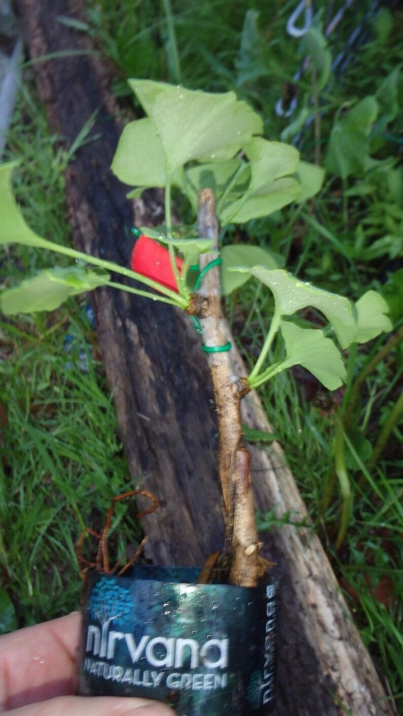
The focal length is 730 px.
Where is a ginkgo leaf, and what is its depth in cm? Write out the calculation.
Pixel: (196, 122)
Edges: (130, 86), (260, 132)
Apparent span = sqrt((260 - 130)^2 + (132 - 86)^2) = 138 px
Actual span: about 4.2 cm
Distance = focal length * actual span / apparent span = 730 * 4.2 / 138 = 22.2 cm
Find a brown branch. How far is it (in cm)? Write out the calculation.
Pixel: (229, 418)
Edges: (203, 189), (246, 584)
Apparent span = sqrt((246 - 203)^2 + (584 - 189)^2) = 397 px
Actual span: about 12.8 cm
Distance = focal length * actual span / apparent span = 730 * 12.8 / 397 = 23.5 cm
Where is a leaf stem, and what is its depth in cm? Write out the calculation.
Pixel: (115, 269)
Edges: (42, 241), (187, 300)
Apparent span = sqrt((187 - 42)^2 + (300 - 241)^2) = 157 px
Actual span: about 4.8 cm
Distance = focal length * actual span / apparent span = 730 * 4.8 / 157 = 22.3 cm
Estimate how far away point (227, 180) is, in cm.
27.7
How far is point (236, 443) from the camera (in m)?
0.234
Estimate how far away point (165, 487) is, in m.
0.303
